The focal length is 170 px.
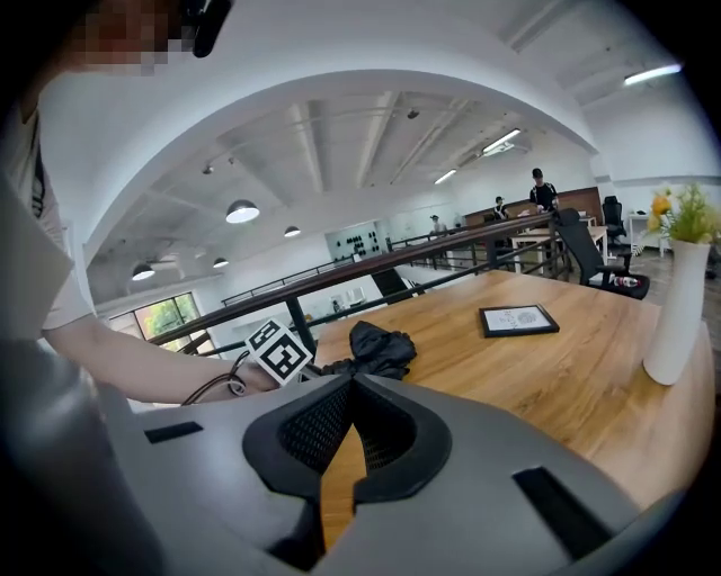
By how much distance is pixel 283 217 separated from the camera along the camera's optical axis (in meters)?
6.039

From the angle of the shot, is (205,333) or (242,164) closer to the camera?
(242,164)

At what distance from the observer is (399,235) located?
7.767 meters

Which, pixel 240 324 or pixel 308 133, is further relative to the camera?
pixel 240 324

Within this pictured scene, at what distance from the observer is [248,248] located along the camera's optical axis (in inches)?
237.77

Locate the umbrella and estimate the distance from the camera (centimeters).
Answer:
(377,350), 40.1 centimeters

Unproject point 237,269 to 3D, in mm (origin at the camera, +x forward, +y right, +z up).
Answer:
(6334, -5204, 786)

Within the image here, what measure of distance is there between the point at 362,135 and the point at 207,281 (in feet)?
25.561

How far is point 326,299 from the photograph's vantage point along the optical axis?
7.197 m

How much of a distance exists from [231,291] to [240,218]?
5.729 m

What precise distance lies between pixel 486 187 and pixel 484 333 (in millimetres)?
7230

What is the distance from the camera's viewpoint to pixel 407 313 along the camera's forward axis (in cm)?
70.5

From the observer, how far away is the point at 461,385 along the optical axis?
0.300 metres

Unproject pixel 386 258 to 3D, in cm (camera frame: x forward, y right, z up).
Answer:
(90.1, 14.7, 16.0)

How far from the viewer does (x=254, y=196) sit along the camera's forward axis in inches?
163.32

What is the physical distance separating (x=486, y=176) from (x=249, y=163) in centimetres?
729.0

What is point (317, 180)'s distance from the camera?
16.050ft
